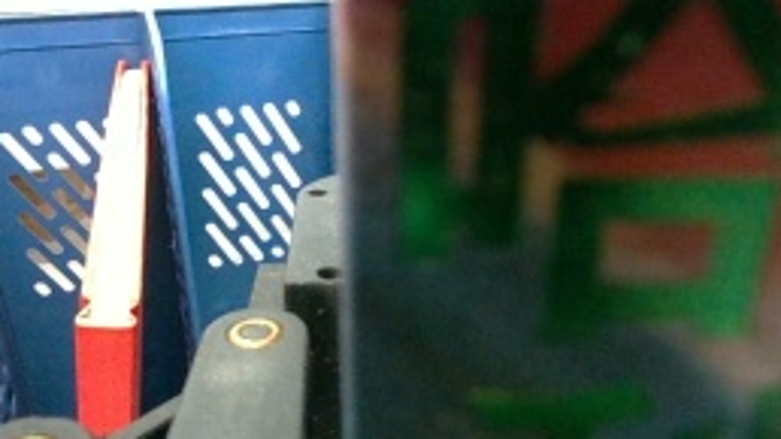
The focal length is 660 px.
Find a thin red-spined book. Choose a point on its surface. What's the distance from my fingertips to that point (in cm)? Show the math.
Where the fingertips would meet: pixel (409, 226), depth ~ 11.4 cm
Thin red-spined book: pixel (113, 273), depth ~ 14.0 cm
Forward = object depth - fingertip depth = 14.0 - 11.4 = 2.6 cm
Right of the fingertips ~ -6.1 cm
Down from the fingertips ~ 1.2 cm
Distance = sqrt(forward**2 + right**2 + down**2) = sqrt(2.6**2 + (-6.1)**2 + 1.2**2) = 6.7 cm
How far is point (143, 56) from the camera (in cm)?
27.9
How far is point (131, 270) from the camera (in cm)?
14.1
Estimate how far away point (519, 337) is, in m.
0.053
